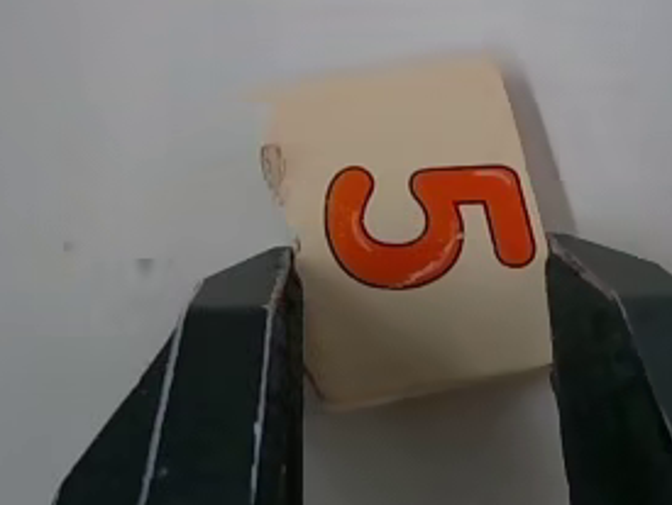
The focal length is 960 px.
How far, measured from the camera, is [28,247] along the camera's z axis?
0.348 ft

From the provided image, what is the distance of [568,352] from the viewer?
93 mm

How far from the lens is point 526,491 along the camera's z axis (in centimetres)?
9.8

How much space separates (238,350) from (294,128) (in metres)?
0.04

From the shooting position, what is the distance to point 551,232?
0.10 m

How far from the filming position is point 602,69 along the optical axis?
0.11m

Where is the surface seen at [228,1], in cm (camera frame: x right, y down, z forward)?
(-1.3, -3.0, 11.4)

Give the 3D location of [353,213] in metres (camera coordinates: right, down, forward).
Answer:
(0.002, -0.004, 0.100)

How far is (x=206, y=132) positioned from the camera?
0.11 m

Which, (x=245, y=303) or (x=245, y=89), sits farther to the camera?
(x=245, y=89)

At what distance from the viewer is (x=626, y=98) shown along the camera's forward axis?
0.363 feet

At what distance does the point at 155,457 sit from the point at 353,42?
0.06 metres

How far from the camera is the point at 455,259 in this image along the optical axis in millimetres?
99

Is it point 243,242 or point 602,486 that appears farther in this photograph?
point 243,242

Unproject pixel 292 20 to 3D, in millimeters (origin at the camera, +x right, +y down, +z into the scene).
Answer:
(-5, -28, 113)

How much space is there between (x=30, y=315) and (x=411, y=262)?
0.137ft

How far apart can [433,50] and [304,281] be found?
0.111 ft

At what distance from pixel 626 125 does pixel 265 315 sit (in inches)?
2.02

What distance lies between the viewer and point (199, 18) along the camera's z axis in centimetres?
11.3
